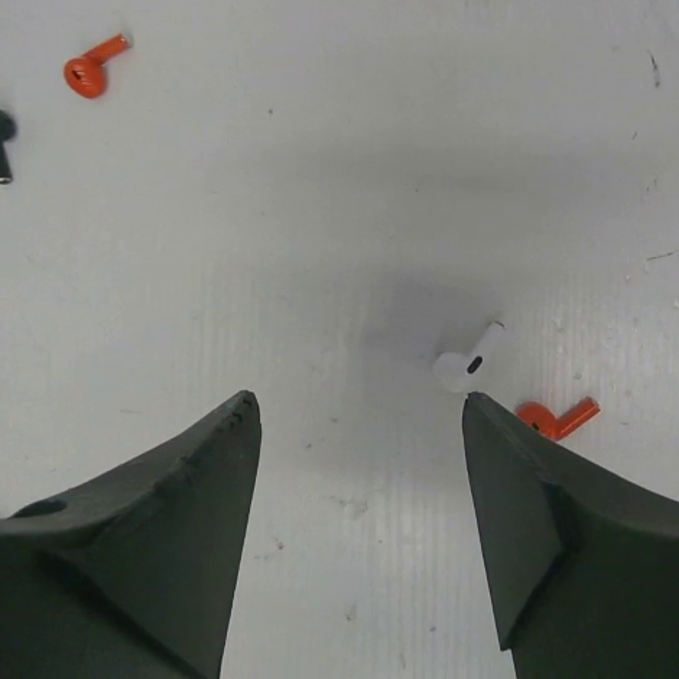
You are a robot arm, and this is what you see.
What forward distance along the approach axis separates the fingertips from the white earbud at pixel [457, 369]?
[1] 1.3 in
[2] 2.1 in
[2]
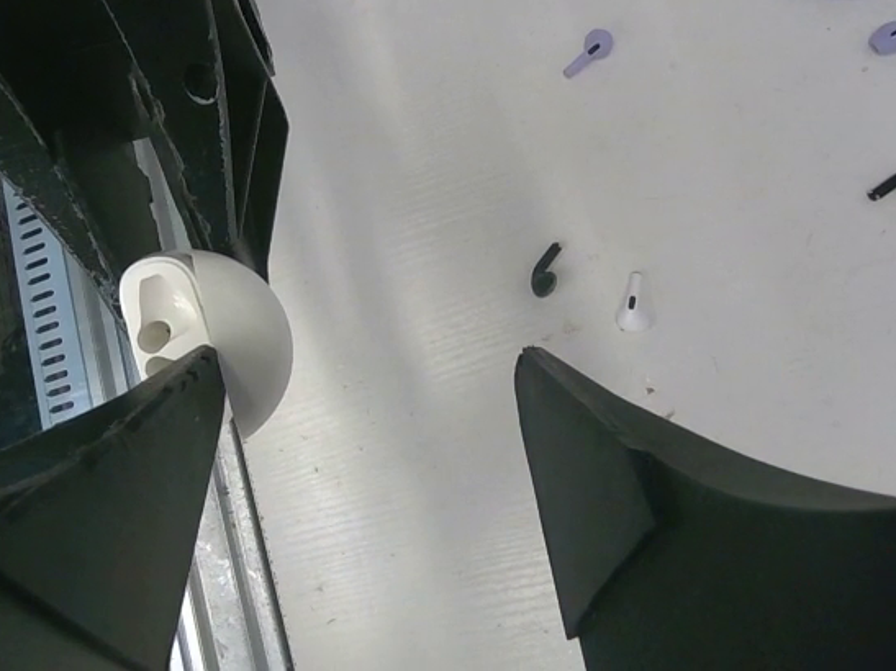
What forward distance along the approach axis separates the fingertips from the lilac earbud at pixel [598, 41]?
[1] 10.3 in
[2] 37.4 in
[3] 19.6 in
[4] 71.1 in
[1]
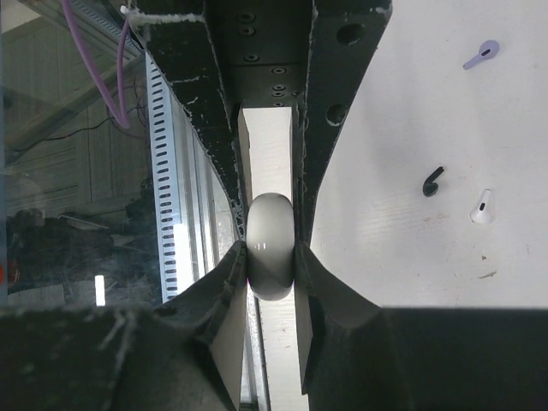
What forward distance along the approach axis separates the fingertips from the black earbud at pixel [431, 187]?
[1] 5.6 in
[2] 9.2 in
[1]
